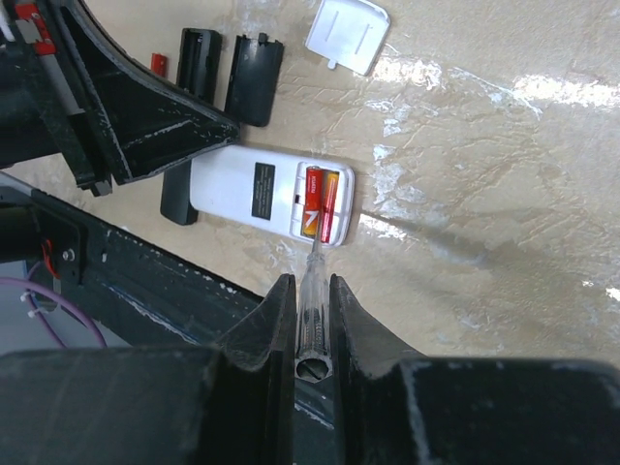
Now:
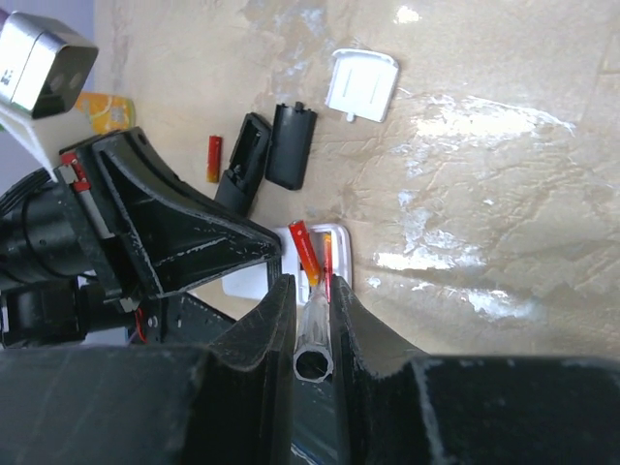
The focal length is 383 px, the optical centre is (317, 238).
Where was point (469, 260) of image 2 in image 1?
[434, 215]
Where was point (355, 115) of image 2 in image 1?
[337, 63]
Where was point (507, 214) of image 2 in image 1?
[473, 179]
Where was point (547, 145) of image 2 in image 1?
[517, 125]
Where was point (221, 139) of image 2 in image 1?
[166, 58]
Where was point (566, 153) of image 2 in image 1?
[530, 134]
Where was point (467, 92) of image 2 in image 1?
[454, 63]
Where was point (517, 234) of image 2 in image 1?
[479, 197]
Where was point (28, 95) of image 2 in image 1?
out of view
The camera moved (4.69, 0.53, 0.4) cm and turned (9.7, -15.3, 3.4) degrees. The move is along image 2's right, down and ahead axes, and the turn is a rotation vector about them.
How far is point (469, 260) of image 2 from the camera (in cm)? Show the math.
In image 1: (434, 215)
Lens distortion: small
Without the rotation = (434, 215) rotated by (-9.7, 15.3, -3.4) degrees = (560, 270)
Parallax in x = 560 − 469 = 91 px
Pixels from centre = 560 − 317 = 243 px
Depth = (focal length × move right − pixels from centre × move ahead) ÷ parallax = (383 × 4.69 − 243 × 0.4) ÷ 91 = (1796.27 − 97.2) ÷ 91 = 1699.07 ÷ 91 = 18.7 cm
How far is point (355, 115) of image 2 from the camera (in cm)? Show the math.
In image 1: (337, 63)
Lens distortion: small
Without the rotation = (337, 63) rotated by (-9.7, 15.3, -3.4) degrees = (431, 127)
Parallax in x = 431 − 355 = 76 px
Pixels from centre = 431 − 317 = 114 px
Depth = (focal length × move right − pixels from centre × move ahead) ÷ parallax = (383 × 4.69 − 114 × 0.4) ÷ 76 = (1796.27 − 45.6) ÷ 76 = 1750.67 ÷ 76 = 23.0 cm
